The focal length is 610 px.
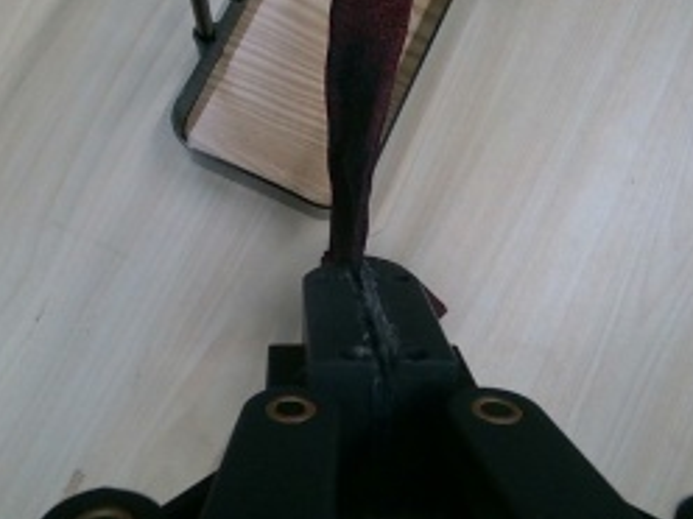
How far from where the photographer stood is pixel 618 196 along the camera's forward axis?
1.063 ft

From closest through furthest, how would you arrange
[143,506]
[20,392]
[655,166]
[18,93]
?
[143,506] → [20,392] → [18,93] → [655,166]

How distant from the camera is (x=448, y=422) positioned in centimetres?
7.5

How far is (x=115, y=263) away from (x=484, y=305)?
18.7 cm

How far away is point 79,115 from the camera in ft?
1.006

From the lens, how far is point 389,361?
0.284ft

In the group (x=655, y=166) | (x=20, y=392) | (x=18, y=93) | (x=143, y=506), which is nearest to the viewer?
(x=143, y=506)

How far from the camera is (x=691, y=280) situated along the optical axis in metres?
0.321

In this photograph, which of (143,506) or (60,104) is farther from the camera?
(60,104)

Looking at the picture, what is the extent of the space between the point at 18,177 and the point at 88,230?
0.153 feet

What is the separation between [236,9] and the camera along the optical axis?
309mm

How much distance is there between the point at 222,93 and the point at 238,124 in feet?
0.060

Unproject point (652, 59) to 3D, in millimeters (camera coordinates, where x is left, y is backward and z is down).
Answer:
(-162, -337, -107)

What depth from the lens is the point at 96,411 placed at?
0.939 ft

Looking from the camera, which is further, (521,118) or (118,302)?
(521,118)

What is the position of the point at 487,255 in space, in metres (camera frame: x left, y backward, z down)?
(-0.071, -0.314, -0.002)

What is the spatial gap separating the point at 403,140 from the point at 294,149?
0.057 meters

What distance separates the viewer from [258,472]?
6.2 cm

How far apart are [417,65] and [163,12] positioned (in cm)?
13.8

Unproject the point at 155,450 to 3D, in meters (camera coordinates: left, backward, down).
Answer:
(0.093, -0.286, 0.093)

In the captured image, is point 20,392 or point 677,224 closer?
point 20,392

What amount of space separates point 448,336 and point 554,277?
62 millimetres

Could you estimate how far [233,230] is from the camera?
30.5 centimetres
